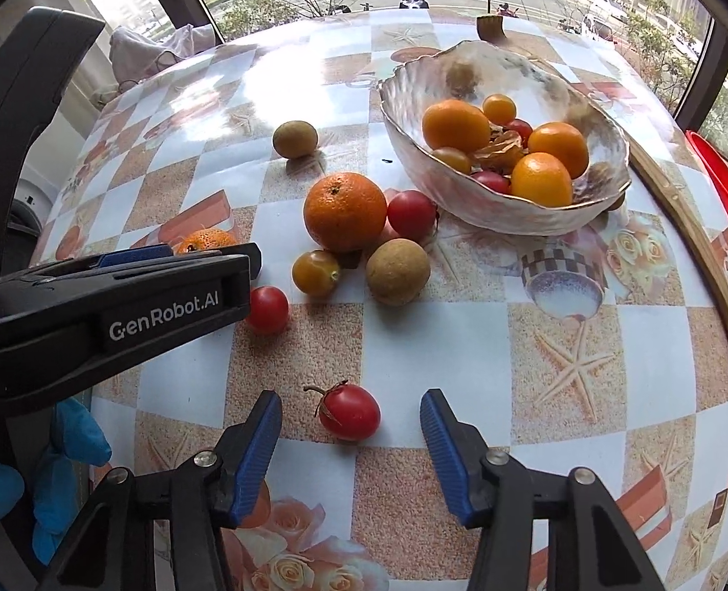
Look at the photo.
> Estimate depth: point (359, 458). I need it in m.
Approximately 0.118 m.
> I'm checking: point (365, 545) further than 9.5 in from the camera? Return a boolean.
false
